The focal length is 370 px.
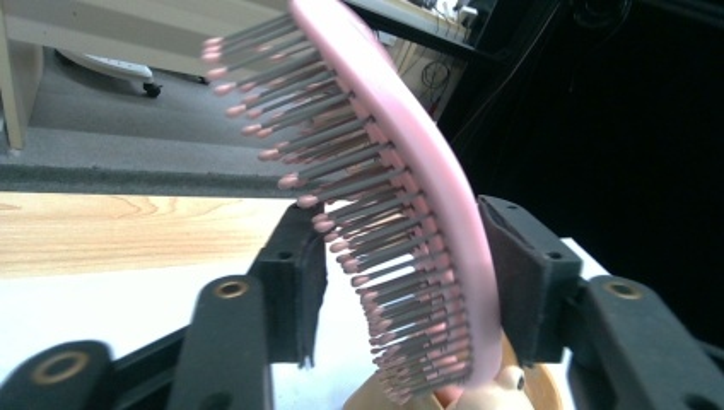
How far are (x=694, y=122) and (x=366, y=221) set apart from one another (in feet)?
4.154

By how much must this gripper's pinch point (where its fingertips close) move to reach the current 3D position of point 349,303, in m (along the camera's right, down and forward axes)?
(-0.019, 0.066, 0.159)

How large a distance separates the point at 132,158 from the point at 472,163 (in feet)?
3.982

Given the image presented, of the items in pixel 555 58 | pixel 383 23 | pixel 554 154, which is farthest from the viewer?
pixel 554 154

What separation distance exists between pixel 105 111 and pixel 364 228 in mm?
1624

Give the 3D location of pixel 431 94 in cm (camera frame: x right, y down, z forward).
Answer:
(30.6, -47.5, 160.1)

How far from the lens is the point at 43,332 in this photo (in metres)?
0.180

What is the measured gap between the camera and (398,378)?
0.093 metres

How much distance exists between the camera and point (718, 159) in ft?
3.031

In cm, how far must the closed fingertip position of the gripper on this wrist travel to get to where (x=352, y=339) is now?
15.8

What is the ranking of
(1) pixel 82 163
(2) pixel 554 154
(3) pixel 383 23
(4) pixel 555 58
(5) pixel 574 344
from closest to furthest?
(5) pixel 574 344 < (3) pixel 383 23 < (1) pixel 82 163 < (4) pixel 555 58 < (2) pixel 554 154

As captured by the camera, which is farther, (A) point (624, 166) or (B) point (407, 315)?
(A) point (624, 166)

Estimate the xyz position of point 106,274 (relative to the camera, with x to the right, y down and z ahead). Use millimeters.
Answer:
(-150, 41, 216)

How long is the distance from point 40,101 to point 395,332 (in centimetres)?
166.7

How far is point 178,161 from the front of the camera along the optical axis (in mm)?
1302

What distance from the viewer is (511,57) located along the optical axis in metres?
1.250

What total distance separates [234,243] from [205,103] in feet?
5.252

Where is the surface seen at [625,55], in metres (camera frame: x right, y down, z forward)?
(0.814, -0.456, 1.123)

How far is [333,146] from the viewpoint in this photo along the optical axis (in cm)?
8.3

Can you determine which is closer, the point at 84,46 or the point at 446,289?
the point at 446,289

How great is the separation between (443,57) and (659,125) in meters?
0.785

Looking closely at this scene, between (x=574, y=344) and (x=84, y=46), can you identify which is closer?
(x=574, y=344)

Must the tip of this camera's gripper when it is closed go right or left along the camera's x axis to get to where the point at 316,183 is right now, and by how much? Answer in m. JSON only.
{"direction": "left", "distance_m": 0.021}

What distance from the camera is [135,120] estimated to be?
1.387m

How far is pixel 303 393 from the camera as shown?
0.204 metres

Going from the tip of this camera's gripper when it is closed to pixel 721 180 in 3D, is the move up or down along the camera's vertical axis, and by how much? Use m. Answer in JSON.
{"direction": "up", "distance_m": 0.067}

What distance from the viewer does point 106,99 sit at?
4.643ft
